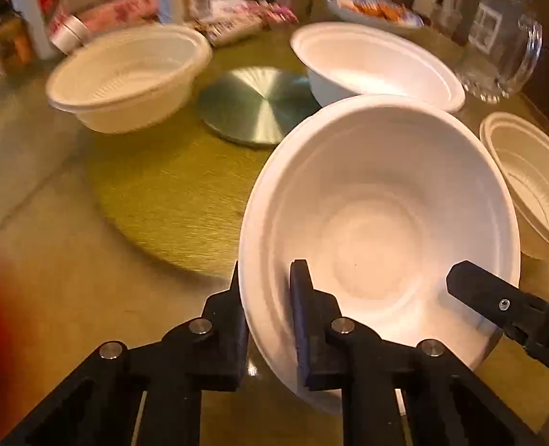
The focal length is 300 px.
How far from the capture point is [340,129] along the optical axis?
114 mm

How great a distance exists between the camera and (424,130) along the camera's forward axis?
119 millimetres

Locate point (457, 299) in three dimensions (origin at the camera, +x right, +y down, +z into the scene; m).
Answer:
(0.093, 0.041, 0.128)

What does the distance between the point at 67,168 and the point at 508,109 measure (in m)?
0.61

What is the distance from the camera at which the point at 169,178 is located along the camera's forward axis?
0.20 m

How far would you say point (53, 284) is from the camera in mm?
170

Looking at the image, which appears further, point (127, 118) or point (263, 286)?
point (127, 118)

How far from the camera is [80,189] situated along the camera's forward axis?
214 millimetres

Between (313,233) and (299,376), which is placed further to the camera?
(313,233)

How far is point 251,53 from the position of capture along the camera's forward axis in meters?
0.31

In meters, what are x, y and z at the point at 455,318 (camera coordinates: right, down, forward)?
(0.090, 0.050, 0.123)

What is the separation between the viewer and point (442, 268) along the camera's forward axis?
13.9 centimetres

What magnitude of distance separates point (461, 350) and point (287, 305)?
8.5cm

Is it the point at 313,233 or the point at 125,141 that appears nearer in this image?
the point at 313,233

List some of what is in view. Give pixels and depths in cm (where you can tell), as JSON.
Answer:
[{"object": "ribbed bowl", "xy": [538, 190]}, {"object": "counter", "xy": [61, 261], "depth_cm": 18.0}, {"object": "smooth white bowl", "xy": [380, 242], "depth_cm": 14.6}]

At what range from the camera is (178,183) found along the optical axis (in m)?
0.20

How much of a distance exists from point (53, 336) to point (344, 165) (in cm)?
21.3

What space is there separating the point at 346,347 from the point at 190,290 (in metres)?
0.13
